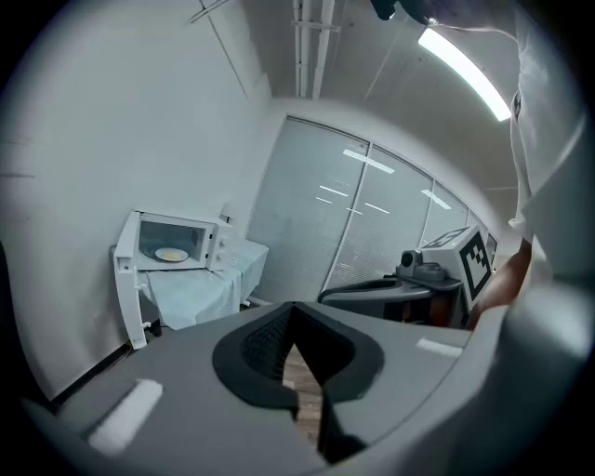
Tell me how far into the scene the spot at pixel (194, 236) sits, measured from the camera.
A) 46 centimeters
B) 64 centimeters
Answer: B) 64 centimeters
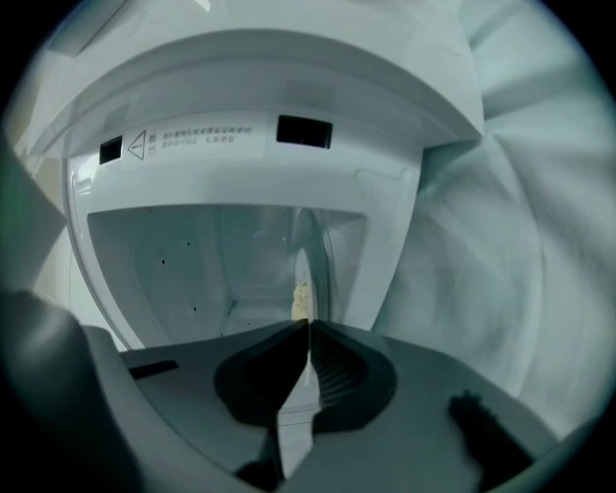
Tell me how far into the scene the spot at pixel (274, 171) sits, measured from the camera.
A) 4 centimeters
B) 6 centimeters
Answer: B) 6 centimeters
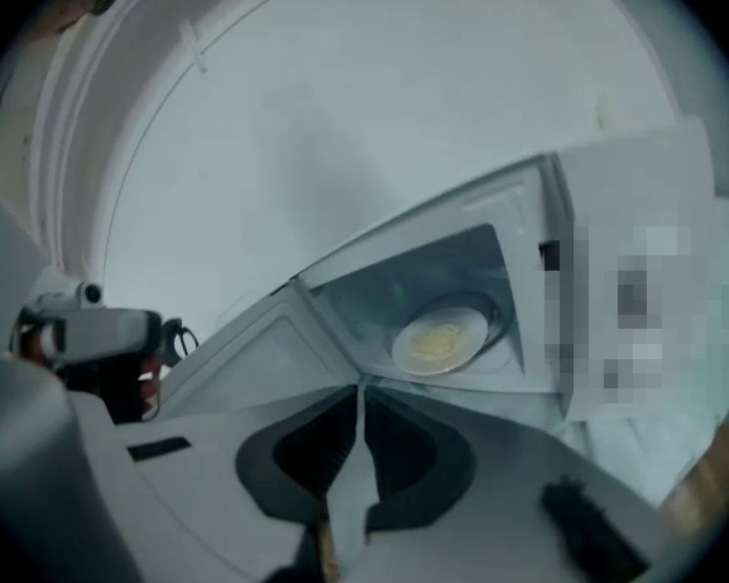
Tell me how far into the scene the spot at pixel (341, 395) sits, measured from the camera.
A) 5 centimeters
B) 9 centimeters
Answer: B) 9 centimeters
